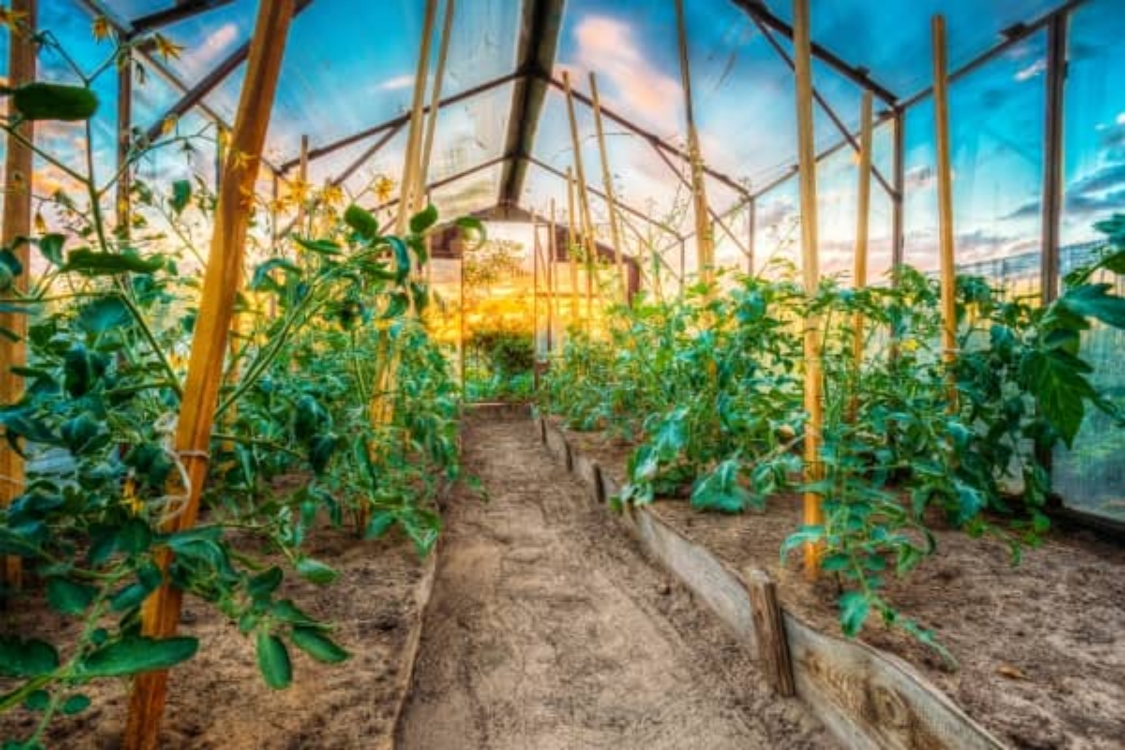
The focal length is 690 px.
Operator: Checking: how far is the bamboo stake near (944, 207) from my camera right now?
Robot: 2.37 metres
